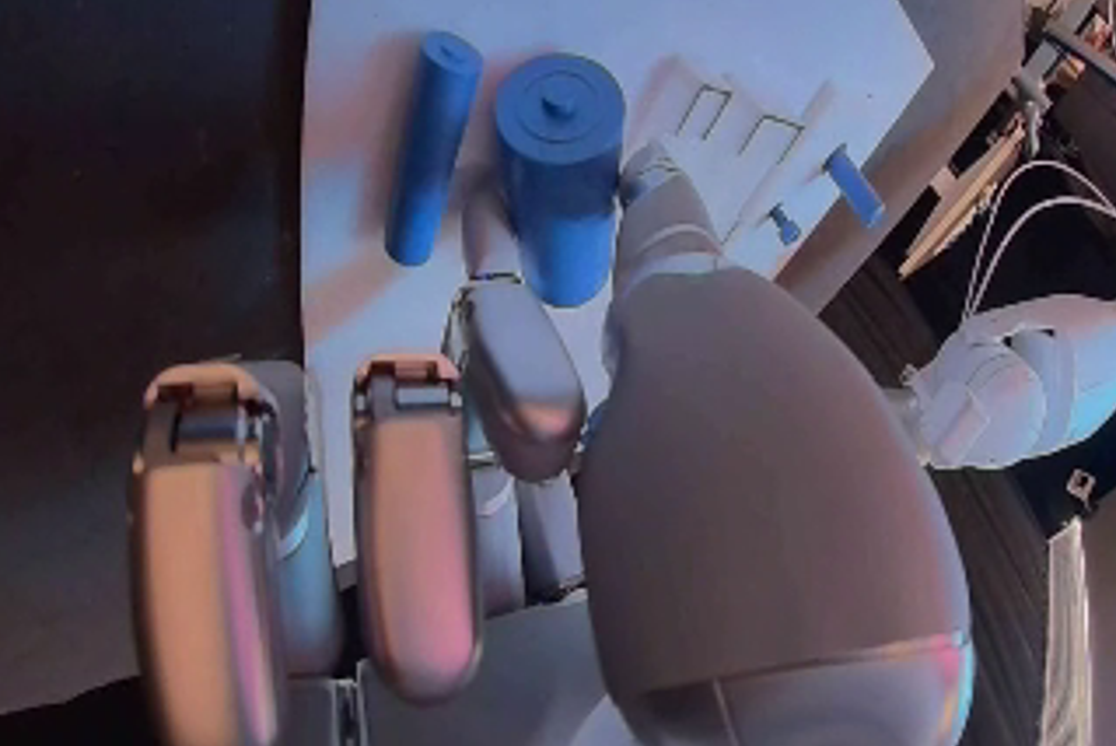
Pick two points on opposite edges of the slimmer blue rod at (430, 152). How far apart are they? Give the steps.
True span: about 4.9 cm
Edge pixels: (405, 265), (456, 36)
Span in the image = sqrt((456 - 405)^2 + (265 - 36)^2) = 235 px
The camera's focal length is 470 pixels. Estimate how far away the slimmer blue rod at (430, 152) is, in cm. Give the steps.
Distance = focal length * true span / span in the image = 470 * 4.9 / 235 = 9.8 cm
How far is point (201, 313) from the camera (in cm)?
10.6
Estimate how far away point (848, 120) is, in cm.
25.3
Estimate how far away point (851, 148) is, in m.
0.288
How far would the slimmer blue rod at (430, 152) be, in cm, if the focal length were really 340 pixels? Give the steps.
Distance = focal length * true span / span in the image = 340 * 4.9 / 235 = 7.1 cm
